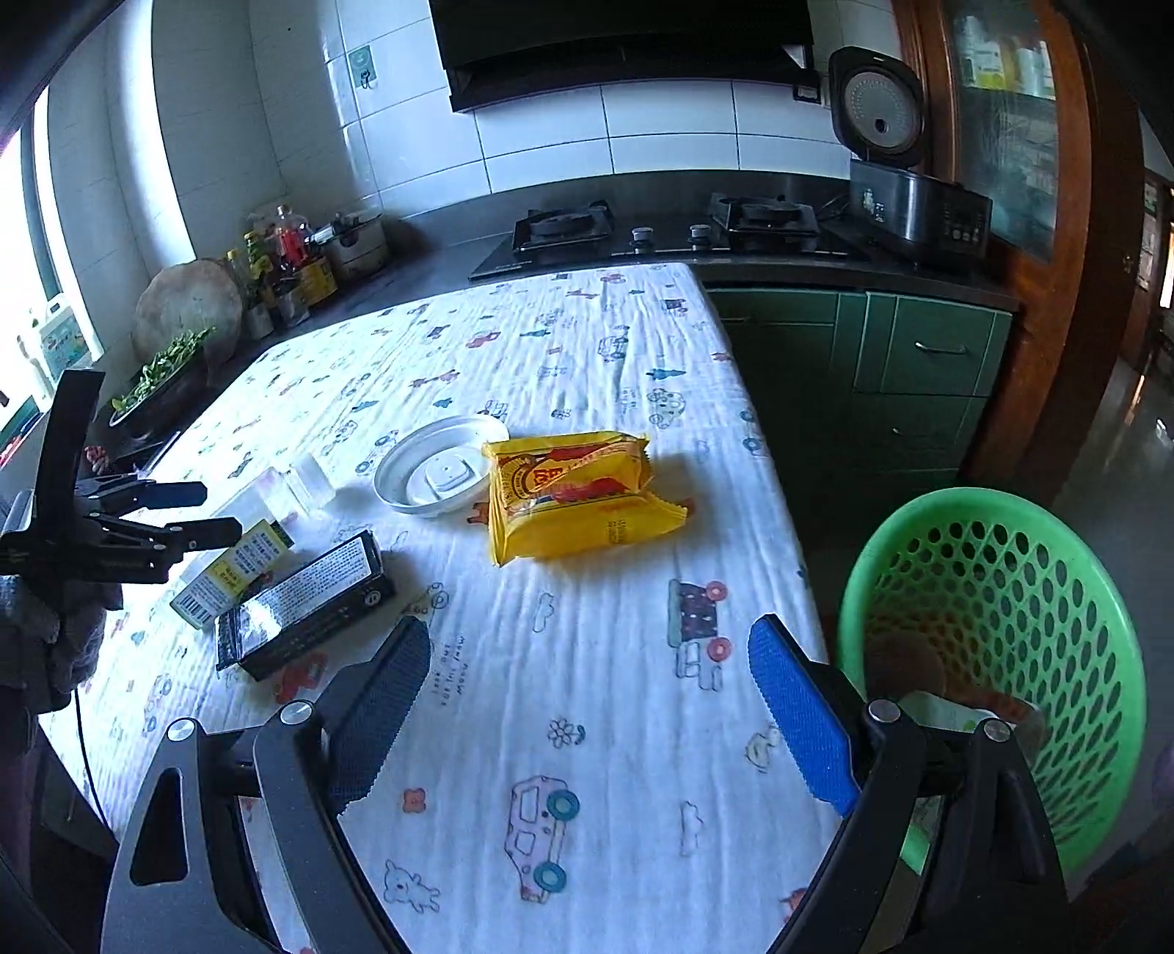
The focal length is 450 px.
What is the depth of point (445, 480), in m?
0.282
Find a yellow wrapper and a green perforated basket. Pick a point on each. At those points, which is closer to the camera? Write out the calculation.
Yellow wrapper: at (564, 494), depth ≈ 20.9 cm
Green perforated basket: at (952, 548), depth ≈ 25.1 cm
Compare the depths: 20.9 < 25.1
Closer to the camera: yellow wrapper
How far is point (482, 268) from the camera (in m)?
0.752
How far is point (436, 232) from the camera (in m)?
1.043
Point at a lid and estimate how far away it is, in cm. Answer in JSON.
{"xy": [438, 468], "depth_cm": 29.0}
